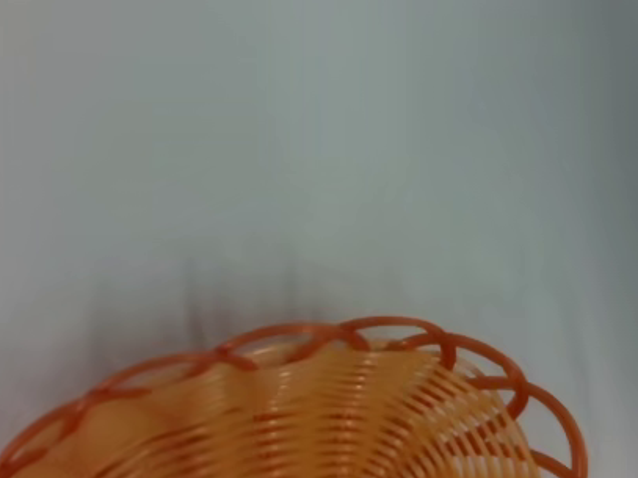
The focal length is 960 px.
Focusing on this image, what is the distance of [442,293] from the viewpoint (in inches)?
11.53

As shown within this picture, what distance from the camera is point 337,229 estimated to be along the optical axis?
0.930 feet

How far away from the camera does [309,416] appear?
24.8 cm

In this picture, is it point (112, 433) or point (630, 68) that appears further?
point (630, 68)

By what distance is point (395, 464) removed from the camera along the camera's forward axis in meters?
0.26

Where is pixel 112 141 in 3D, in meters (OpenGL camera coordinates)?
(-0.058, 0.027, -0.264)

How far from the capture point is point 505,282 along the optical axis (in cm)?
30.0

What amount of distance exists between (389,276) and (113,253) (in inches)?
3.24

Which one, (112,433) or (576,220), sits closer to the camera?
(112,433)

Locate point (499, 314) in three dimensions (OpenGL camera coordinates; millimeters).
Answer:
(55, -23, -299)

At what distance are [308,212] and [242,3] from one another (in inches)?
2.51

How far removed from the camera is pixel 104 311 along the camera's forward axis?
0.854 ft

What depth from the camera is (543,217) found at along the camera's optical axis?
30.6 centimetres

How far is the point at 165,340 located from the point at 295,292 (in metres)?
0.04

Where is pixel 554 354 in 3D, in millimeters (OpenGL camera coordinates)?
(73, -36, -305)

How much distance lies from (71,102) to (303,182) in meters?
0.07

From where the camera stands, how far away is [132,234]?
10.40 inches

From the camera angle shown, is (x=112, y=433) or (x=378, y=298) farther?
(x=378, y=298)

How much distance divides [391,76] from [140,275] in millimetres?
97

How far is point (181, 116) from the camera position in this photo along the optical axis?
0.27 meters

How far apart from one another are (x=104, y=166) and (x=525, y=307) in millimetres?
136
